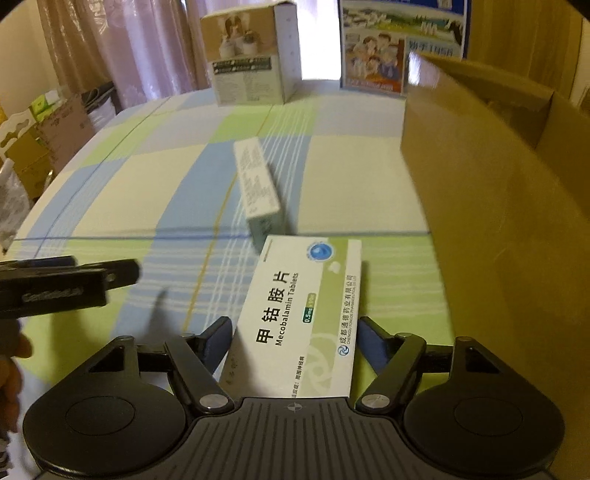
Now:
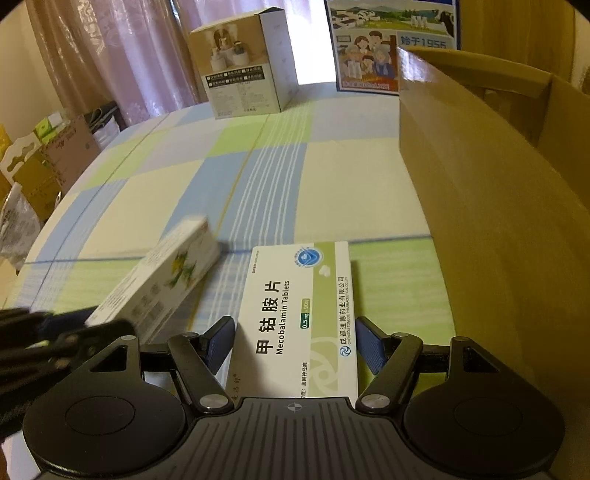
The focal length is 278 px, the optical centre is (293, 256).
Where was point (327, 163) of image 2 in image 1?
[330, 156]
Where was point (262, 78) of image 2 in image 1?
[269, 68]
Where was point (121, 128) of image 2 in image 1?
[117, 110]
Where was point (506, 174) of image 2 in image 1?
[512, 179]
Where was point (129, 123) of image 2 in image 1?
[125, 105]
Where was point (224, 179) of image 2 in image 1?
[226, 165]
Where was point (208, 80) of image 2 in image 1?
[215, 67]
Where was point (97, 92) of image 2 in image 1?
[95, 72]
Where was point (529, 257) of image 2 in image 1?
[529, 253]
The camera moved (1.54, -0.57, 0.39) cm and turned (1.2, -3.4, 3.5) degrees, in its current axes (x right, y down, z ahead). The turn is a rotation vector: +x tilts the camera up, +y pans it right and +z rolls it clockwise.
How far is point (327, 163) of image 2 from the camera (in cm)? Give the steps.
Match in image 1: (330, 156)
Lens distortion: small
With the camera's turn undone = (330, 156) rotated by (-1.2, 3.4, -3.5) degrees = (341, 159)
Disparity in x = 341 - 327 = 14 px
Pixels from centre = 341 - 293 = 48 px
Depth = (focal length * move right - pixels from centre * move ahead) / disparity = (278 * 1.54 - 48 * 0.39) / 14 = (428.12 - 18.72) / 14 = 409.4 / 14 = 29.2 cm
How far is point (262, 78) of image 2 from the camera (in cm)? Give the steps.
Match in image 1: (269, 68)
Lens distortion: too large to triangulate
Depth: about 36.9 cm
